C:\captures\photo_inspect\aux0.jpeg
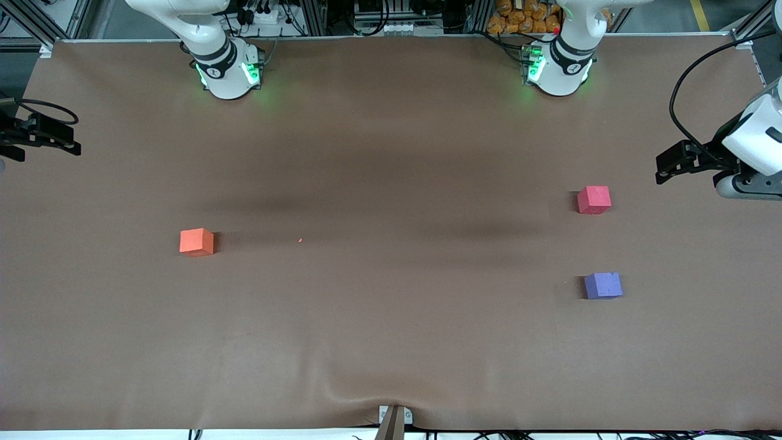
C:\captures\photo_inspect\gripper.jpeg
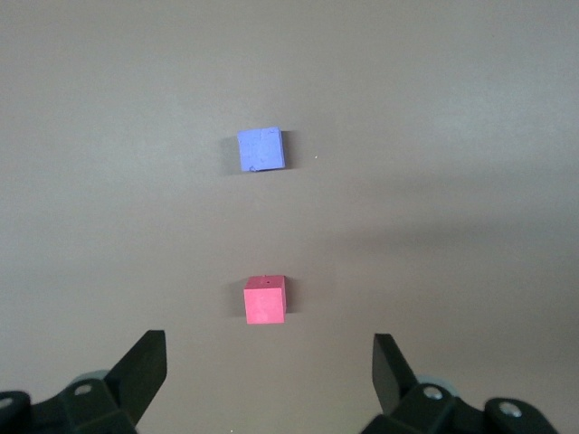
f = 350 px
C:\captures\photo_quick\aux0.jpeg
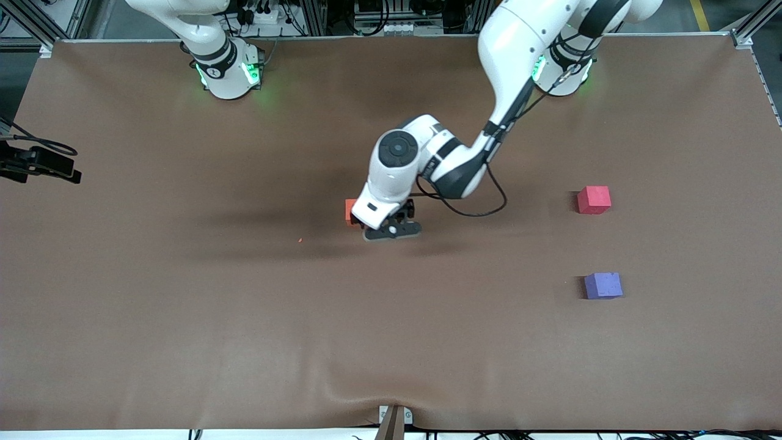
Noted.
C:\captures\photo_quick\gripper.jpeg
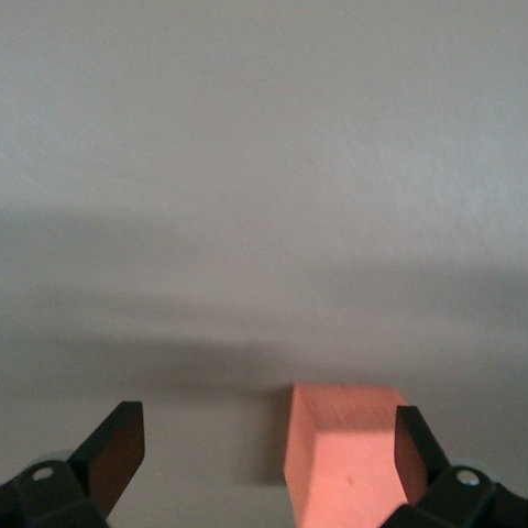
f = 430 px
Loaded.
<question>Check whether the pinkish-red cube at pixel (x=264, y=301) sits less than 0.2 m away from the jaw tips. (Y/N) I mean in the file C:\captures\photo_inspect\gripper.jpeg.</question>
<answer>N</answer>
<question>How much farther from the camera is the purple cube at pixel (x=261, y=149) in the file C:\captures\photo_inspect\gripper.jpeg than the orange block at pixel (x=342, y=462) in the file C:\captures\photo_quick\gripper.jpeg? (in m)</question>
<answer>0.313</answer>
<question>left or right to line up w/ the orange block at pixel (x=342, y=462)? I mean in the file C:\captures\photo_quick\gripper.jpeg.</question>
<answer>right</answer>
